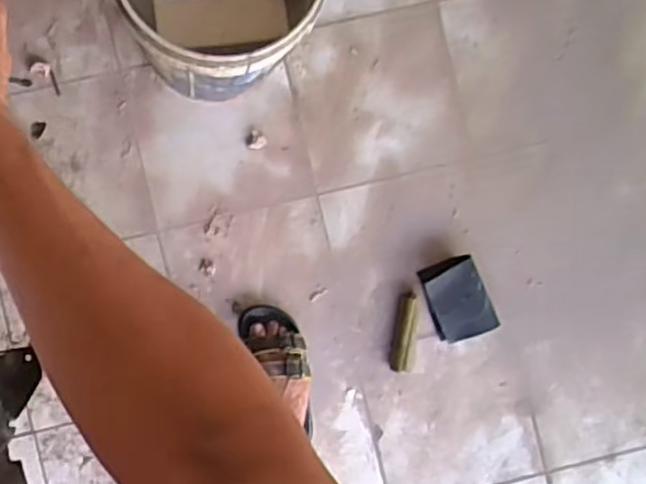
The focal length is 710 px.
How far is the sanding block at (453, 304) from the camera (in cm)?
128.1
